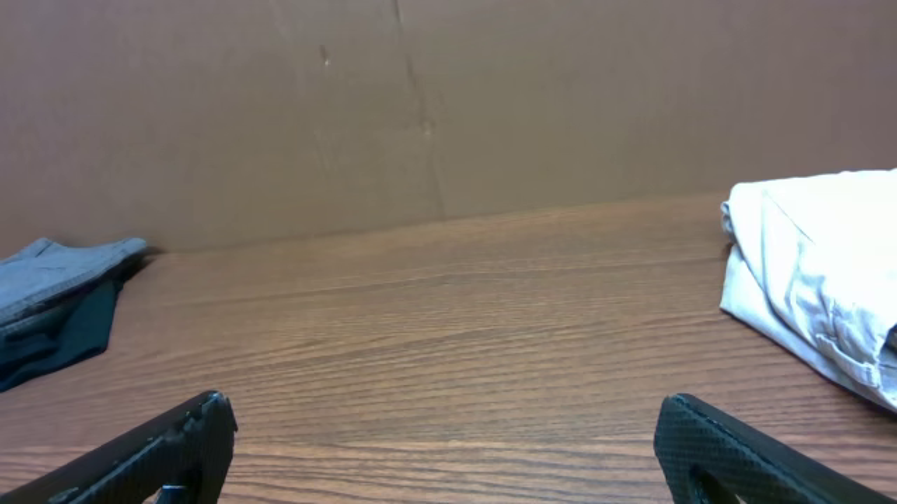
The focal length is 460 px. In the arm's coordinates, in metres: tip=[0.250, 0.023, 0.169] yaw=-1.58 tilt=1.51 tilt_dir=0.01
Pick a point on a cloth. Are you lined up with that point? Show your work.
Cloth: at (810, 268)
Spot straight below the gripper: below the image
Error right in the image ≈ 0.230 m
Error up in the image ≈ 0.201 m
Image right, in the arm's axes = (cos(yaw), sin(yaw)) = (cos(-1.58), sin(-1.58)) = (-0.009, -1.000)
Image up, in the arm's axes = (-sin(yaw), cos(yaw)) = (1.000, -0.009)
Move = error right · image right + error up · image up = 0.230 · (-0.009, -1.000) + 0.201 · (1.000, -0.009) = (0.199, -0.232) m
Target = tip + move = (0.250, 0.023) + (0.199, -0.232) = (0.449, -0.209) m
Distance to move = √(0.199² + (-0.232)²) = 0.306 m
Lined up (within 0.02 m)? 0.306 ≥ 0.02, so no
